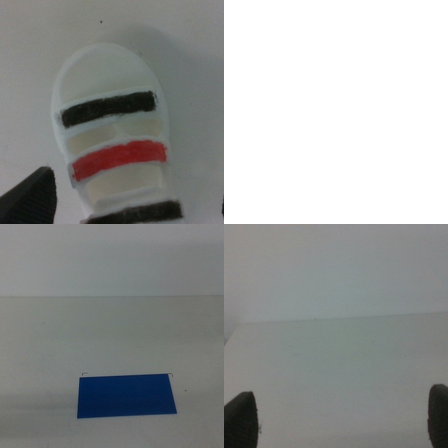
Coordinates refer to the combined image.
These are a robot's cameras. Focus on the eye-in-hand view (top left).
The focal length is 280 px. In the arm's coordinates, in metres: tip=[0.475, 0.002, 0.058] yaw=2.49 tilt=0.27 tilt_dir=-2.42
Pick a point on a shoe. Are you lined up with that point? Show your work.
Shoe: at (112, 146)
Going straight down, the gripper lands at: (140, 179)
Error right in the image ~ -0.012 m
Error up in the image ~ 0.016 m
Image right, in the arm's axes = (cos(yaw), sin(yaw)) = (cos(2.49), sin(2.49)) = (-0.795, 0.606)
Image up, in the arm's axes = (-sin(yaw), cos(yaw)) = (-0.606, -0.795)
Move = error right * image right + error up * image up = -0.012 * (-0.795, 0.606) + 0.016 * (-0.606, -0.795) = (0.000, -0.020) m
New position = tip + move = (0.475, 0.002) + (0.000, -0.020) = (0.475, -0.018) m
Length of the move = sqrt(0.000**2 + (-0.020)**2) = 0.02000 m
Lined up (within 0.02 m)? 0.02000 >= 0.02, so no
